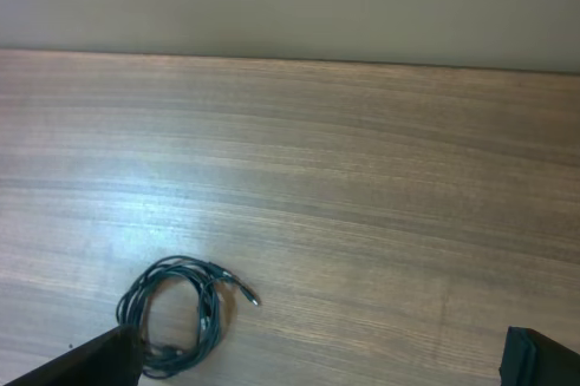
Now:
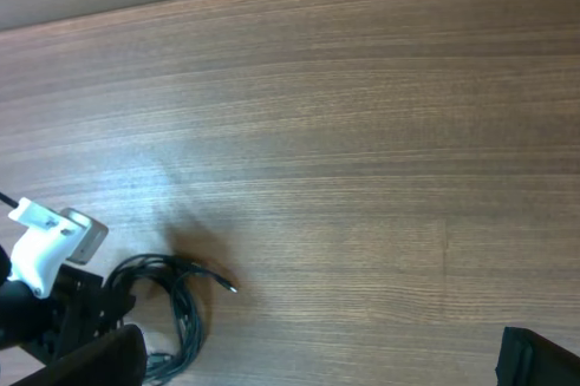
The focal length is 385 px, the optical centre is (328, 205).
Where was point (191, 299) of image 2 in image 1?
[216, 303]
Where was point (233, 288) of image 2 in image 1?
[255, 301]
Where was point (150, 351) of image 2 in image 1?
[164, 344]
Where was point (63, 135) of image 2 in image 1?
[137, 143]
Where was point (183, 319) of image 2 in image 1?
[204, 320]
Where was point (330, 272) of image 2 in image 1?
[342, 303]
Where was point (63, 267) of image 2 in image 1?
moved
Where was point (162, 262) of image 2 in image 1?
[197, 265]
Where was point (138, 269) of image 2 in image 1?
[174, 268]
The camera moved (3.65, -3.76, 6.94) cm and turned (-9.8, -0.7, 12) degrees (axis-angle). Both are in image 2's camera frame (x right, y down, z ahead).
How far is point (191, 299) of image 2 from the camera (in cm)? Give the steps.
Match in image 1: (216, 303)
Lens distortion: small
Without the rotation = (216, 303) rotated by (9.8, 0.7, -12) degrees = (240, 255)
Disparity in x = 240 − 191 = 49 px
Pixels from centre = 240 − 328 = -88 px
Depth = (focal length × move right − pixels from centre × move ahead) ÷ disparity = (385 × 3.65 − (-88) × 6.94) ÷ 49 = (1405.25 − (-610.72)) ÷ 49 = 2015.97 ÷ 49 = 41.1 cm
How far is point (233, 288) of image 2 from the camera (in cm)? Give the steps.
Match in image 1: (255, 301)
Lens distortion: small
Without the rotation = (255, 301) rotated by (9.8, 0.7, -12) degrees = (276, 246)
Disparity in x = 276 − 233 = 43 px
Pixels from centre = 276 − 328 = -52 px
Depth = (focal length × move right − pixels from centre × move ahead) ÷ disparity = (385 × 3.65 − (-52) × 6.94) ÷ 43 = (1405.25 − (-360.88)) ÷ 43 = 1766.13 ÷ 43 = 41.1 cm
